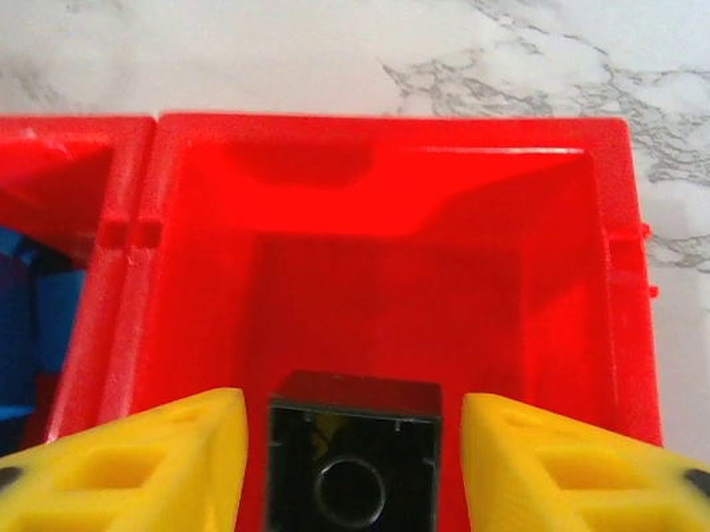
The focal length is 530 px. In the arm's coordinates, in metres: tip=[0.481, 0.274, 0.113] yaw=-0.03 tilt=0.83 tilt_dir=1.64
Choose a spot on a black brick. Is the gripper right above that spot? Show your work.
Black brick: pixel (354, 452)
Spot straight below the gripper: (354, 419)
Offset right in the picture ≈ 0.000 m
Offset up in the picture ≈ -0.006 m
Picture right, in the arm's axes = (cos(yaw), sin(yaw)) = (cos(-0.03), sin(-0.03)) = (1.000, -0.030)
Picture up, in the arm's axes = (-sin(yaw), cos(yaw)) = (0.030, 1.000)
Move = offset right · picture right + offset up · picture up = 0.000 · (1.000, -0.030) + (-0.006) · (0.030, 1.000) = (0.000, -0.006) m
Target = tip + move = (0.481, 0.274) + (0.000, -0.006) = (0.481, 0.268) m
Length of the move = √(0.000² + (-0.006)²) = 0.006 m
Lined up (within 0.02 m)? 0.006 < 0.02, so yes
